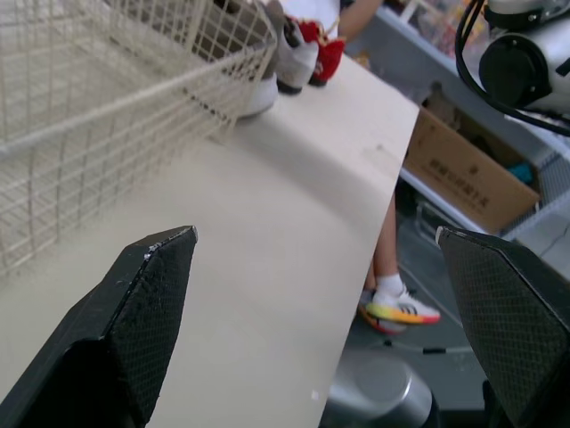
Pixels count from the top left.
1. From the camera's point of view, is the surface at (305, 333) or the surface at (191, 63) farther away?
The surface at (191, 63)
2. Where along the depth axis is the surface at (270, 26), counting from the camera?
0.274m
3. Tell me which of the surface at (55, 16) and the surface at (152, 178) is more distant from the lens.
The surface at (55, 16)
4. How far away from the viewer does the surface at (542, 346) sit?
0.061m
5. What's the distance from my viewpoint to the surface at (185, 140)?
0.318m
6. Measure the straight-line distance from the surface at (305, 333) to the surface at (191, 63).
0.263m
